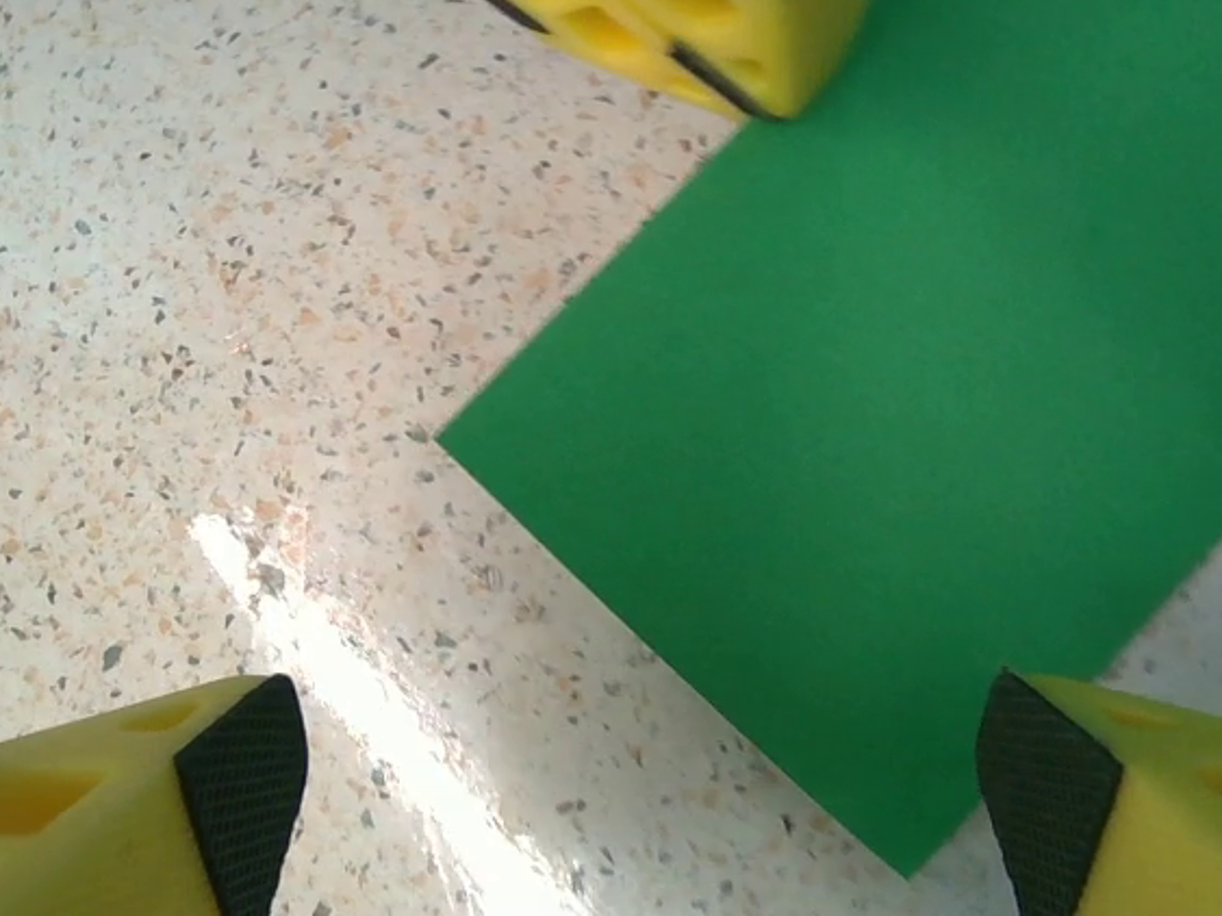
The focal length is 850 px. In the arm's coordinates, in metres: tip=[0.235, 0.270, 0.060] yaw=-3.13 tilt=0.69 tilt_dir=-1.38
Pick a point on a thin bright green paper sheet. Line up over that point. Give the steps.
Thin bright green paper sheet: at (908, 411)
Where the gripper would land: (683, 674)
Offset right in the image: about 0.039 m
Offset up in the image: about 0.043 m
Image right, in the arm's axes = (cos(yaw), sin(yaw)) = (cos(-3.13), sin(-3.13)) = (-1.000, -0.012)
Image up, in the arm's axes = (-sin(yaw), cos(yaw)) = (0.012, -1.000)
Move = offset right * image right + offset up * image up = 0.039 * (-1.000, -0.012) + 0.043 * (0.012, -1.000) = (-0.038, -0.043) m
Target = tip + move = (0.235, 0.270) + (-0.038, -0.043) = (0.197, 0.227) m
Length of the move = sqrt((-0.038)^2 + (-0.043)^2) = 0.057 m
Lined up before the move (within 0.02 m)? 0.057 >= 0.02, so no
